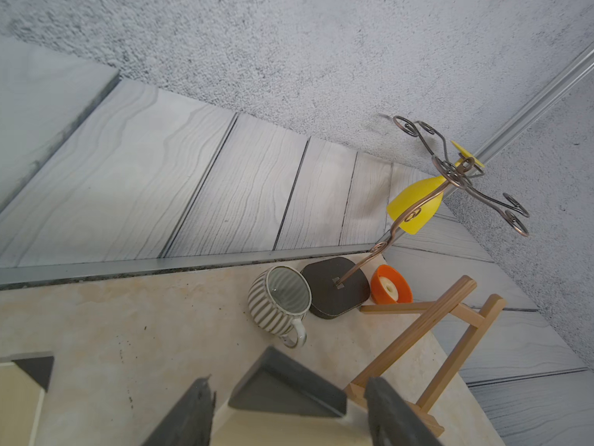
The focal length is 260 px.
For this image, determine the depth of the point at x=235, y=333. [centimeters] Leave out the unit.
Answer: 39.0
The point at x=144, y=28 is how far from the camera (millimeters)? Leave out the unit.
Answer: 217
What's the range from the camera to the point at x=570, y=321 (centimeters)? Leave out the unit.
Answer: 58.6
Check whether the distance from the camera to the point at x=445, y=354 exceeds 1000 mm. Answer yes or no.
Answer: no
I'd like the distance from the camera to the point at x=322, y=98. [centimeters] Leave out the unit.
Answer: 35.7
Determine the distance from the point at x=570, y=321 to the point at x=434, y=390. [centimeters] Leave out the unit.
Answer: 40.8
